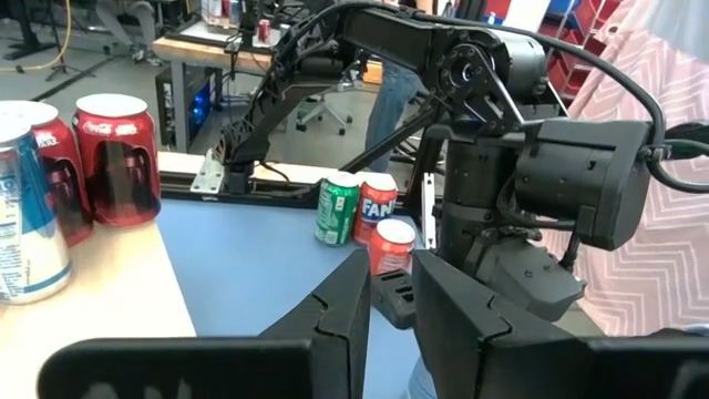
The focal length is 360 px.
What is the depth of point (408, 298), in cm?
29.4
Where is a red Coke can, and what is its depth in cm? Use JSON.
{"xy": [114, 125], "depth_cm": 30.3}
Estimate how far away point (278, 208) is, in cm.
71.1
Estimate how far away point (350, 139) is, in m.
2.907
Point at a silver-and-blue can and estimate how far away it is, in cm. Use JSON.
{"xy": [36, 265], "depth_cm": 25.6}
